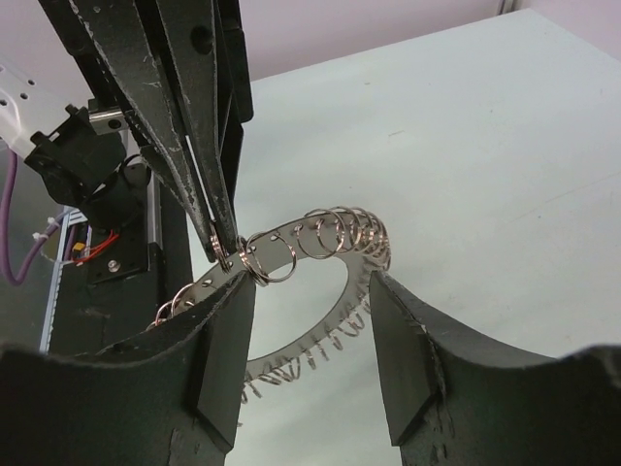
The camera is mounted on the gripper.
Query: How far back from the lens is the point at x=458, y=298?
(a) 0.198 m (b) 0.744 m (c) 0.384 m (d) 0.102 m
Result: (c)
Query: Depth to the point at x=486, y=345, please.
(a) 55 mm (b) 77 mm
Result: (b)
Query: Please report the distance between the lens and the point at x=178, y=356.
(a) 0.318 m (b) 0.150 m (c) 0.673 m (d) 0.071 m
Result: (d)
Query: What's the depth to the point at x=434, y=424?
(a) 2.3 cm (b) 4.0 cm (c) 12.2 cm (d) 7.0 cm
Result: (d)
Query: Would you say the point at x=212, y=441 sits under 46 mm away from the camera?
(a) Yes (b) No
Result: (b)
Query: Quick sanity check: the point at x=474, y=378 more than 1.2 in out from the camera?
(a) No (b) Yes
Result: (b)
